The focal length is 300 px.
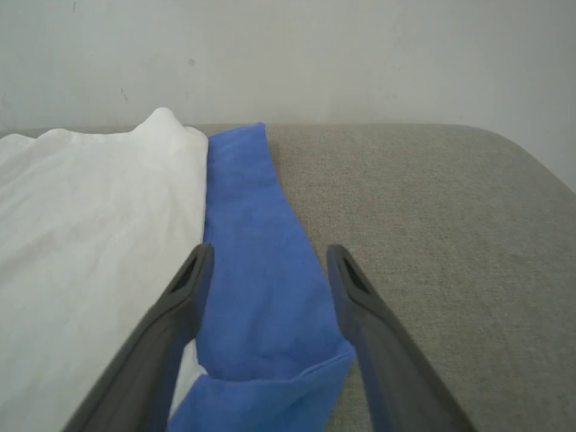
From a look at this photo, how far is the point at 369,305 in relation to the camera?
0.081m

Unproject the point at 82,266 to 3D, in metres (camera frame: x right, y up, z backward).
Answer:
(-0.127, -0.031, -0.174)

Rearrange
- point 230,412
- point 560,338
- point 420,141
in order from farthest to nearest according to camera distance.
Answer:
point 420,141
point 560,338
point 230,412

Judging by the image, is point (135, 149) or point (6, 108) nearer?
point (135, 149)

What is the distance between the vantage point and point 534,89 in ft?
1.510

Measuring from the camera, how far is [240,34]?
40.4 cm

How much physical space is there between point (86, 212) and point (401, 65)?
1.459 ft

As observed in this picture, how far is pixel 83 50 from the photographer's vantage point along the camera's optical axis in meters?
0.412

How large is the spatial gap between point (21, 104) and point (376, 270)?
0.625 m

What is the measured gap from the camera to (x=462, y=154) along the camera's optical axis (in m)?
0.321

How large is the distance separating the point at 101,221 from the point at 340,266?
18.4cm

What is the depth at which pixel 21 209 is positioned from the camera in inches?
8.37

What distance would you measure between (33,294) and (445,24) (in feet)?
1.733

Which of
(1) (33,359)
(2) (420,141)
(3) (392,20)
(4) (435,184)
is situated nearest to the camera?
(1) (33,359)

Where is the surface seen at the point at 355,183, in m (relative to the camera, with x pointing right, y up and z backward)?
(0.058, 0.029, -0.262)

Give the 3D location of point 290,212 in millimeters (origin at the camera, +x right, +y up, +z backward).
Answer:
(1, 3, -215)

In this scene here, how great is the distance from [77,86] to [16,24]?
10.8 cm

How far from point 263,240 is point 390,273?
0.084m

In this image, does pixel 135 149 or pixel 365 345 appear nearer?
pixel 365 345

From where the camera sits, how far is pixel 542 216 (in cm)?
25.1

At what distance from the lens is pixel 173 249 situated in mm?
185

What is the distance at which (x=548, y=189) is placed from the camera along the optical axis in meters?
0.287

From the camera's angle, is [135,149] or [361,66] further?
[361,66]
